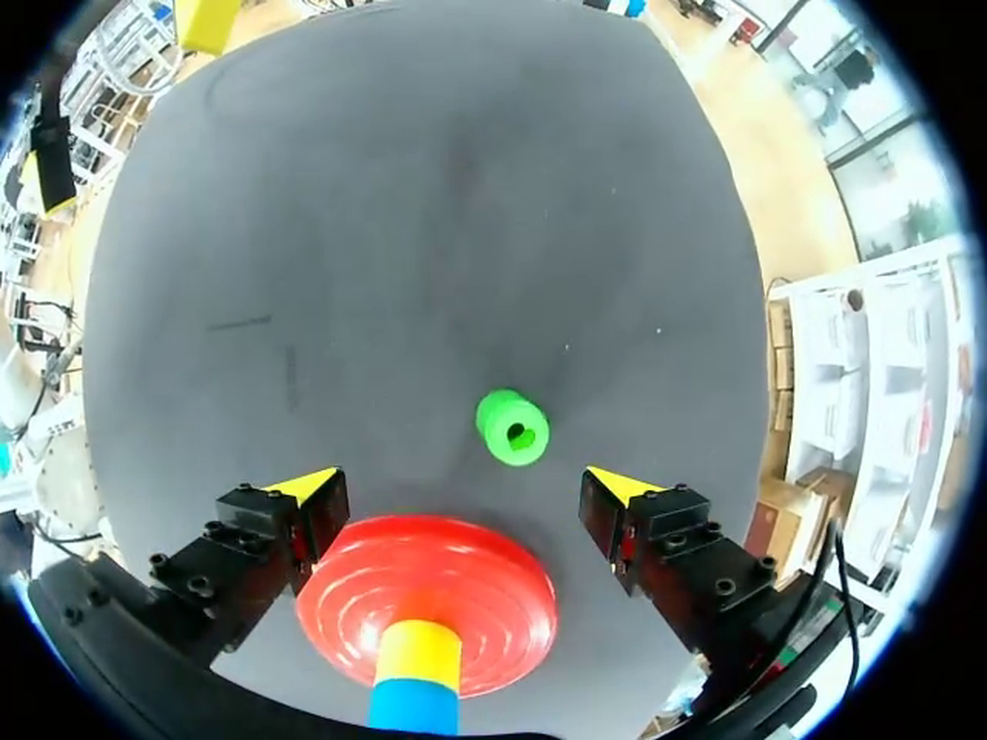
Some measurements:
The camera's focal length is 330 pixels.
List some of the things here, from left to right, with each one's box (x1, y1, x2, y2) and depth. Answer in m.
red round stacking base: [296, 515, 557, 698], 0.142 m
green cylinder: [477, 388, 549, 467], 0.123 m

